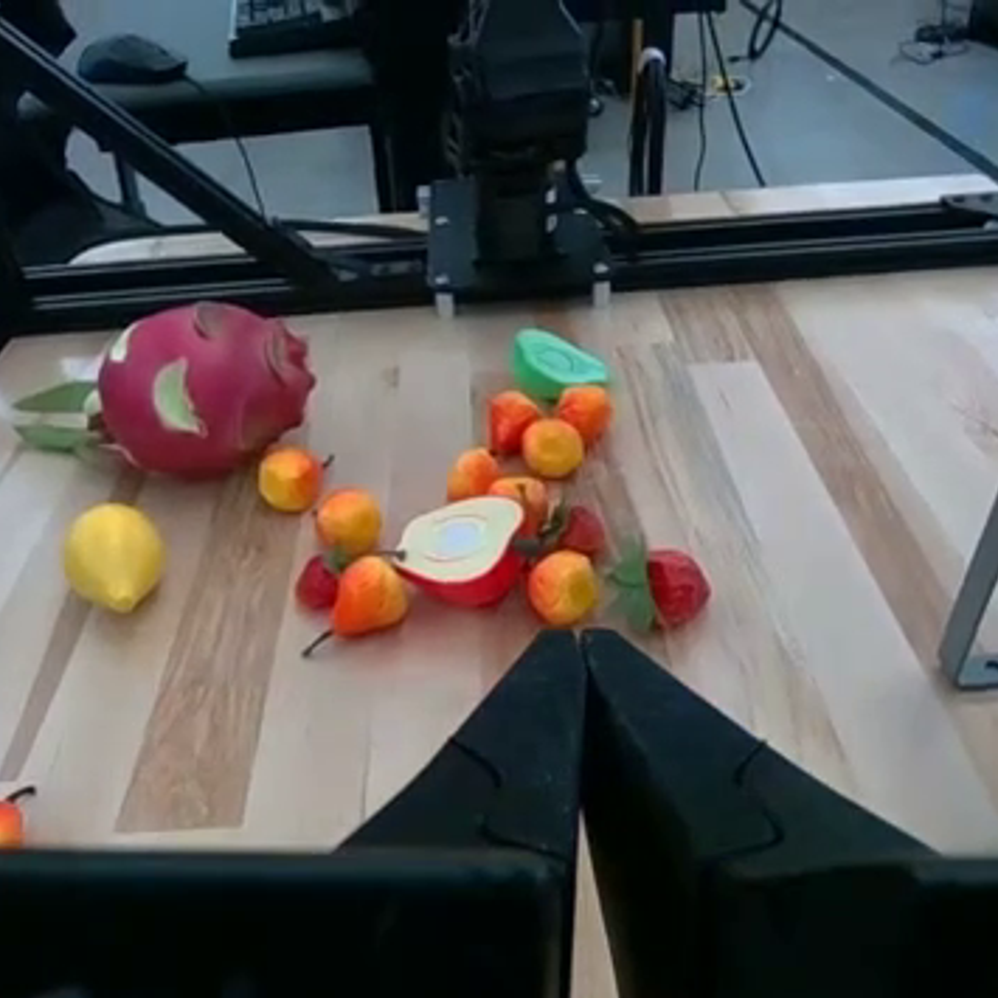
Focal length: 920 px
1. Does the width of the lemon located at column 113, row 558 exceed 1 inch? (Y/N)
Y
